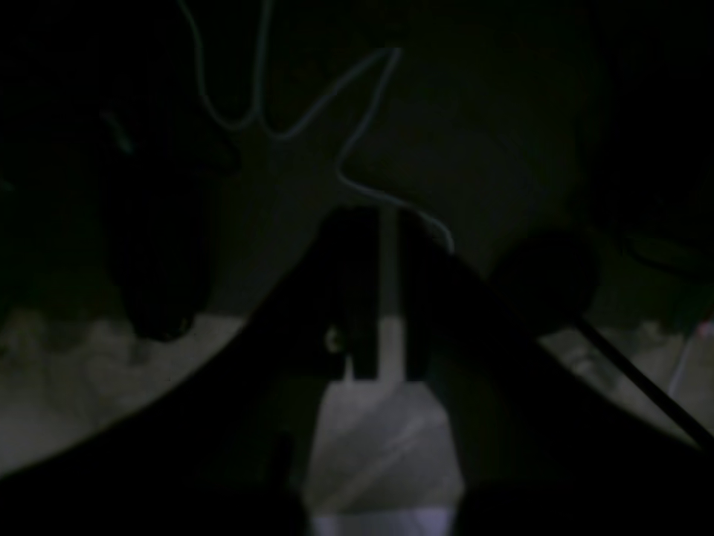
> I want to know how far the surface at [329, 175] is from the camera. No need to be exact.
The camera is 43 cm from the surface at [329, 175].
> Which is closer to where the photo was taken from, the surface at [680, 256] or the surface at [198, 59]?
The surface at [198, 59] is closer to the camera.
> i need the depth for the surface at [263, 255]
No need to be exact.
About 46 cm.
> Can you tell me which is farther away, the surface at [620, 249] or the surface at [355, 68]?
That would be the surface at [620, 249].
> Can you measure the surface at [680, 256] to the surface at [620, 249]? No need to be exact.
About 10 cm, straight-line.
